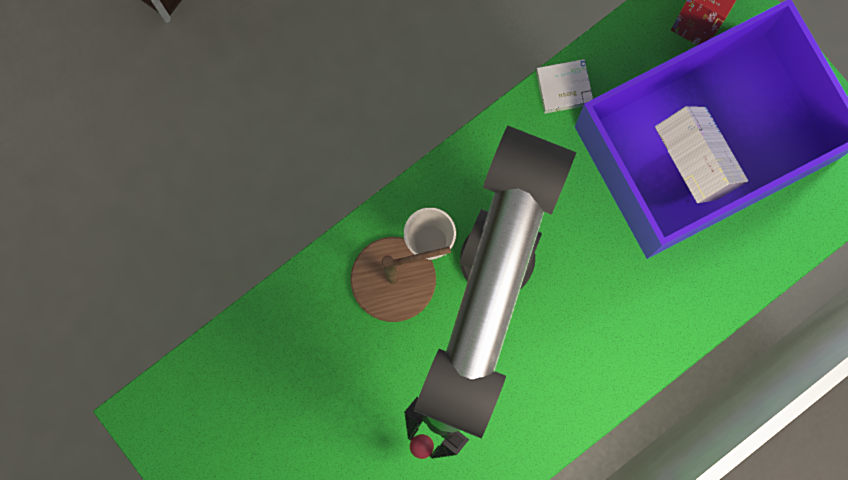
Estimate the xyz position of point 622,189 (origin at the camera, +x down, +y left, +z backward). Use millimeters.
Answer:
(-83, -326, -2292)

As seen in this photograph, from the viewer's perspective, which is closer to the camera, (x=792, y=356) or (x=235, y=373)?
(x=235, y=373)

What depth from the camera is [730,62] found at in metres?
2.43

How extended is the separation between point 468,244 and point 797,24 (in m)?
0.65

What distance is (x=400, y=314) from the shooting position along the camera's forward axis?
2361 millimetres

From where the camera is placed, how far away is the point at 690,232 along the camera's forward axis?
7.428ft

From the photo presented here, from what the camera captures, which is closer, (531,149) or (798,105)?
(531,149)

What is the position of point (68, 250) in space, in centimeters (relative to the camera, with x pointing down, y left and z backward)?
(2.3, 77.3, -303.5)

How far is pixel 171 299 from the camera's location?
3.02m

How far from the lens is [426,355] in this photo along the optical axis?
2.36 m

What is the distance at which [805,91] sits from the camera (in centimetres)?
238.0

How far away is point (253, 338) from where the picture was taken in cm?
237.3

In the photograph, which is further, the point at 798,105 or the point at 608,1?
the point at 608,1

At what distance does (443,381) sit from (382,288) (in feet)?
1.42

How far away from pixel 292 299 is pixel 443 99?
2.777 ft

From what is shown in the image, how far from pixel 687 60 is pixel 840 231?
40.8cm

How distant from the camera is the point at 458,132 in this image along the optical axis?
2.42 m
